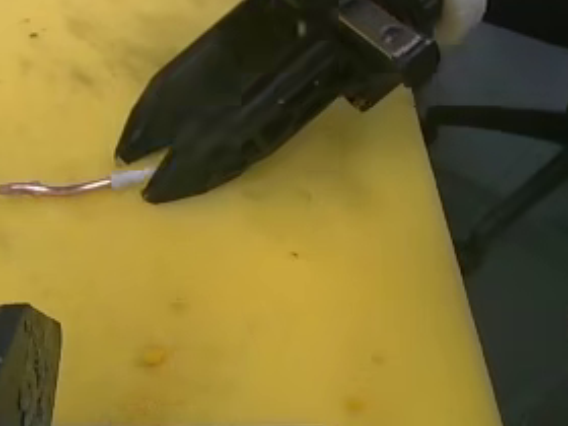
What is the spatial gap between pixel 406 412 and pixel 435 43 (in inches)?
4.02

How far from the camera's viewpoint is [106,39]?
329 millimetres

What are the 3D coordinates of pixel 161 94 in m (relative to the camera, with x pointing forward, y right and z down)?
(0.264, -0.041, -0.039)

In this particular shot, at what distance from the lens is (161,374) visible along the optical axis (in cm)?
20.1

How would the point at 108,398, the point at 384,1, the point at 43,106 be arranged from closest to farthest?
the point at 108,398 < the point at 384,1 < the point at 43,106

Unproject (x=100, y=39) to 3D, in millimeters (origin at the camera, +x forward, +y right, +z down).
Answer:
(328, -76, -71)

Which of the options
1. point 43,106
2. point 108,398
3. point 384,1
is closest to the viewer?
point 108,398

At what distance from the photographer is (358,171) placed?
26.9 centimetres

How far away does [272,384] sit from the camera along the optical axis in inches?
7.94

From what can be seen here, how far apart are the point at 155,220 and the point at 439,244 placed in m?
0.087

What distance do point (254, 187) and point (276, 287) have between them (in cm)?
4.4

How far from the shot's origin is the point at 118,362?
0.666 ft

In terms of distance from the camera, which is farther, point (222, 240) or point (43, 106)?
point (43, 106)

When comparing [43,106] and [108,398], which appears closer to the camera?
[108,398]

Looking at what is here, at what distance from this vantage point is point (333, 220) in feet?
0.820

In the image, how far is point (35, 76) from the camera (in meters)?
0.305

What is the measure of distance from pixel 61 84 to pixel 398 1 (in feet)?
0.439

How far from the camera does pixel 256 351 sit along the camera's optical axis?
0.685 feet

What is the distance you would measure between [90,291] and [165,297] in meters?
0.021

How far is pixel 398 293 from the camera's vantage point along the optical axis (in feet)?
0.752

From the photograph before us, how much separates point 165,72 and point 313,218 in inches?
2.81

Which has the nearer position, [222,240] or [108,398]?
[108,398]

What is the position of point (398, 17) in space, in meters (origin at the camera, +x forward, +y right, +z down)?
(0.238, 0.033, -0.057)
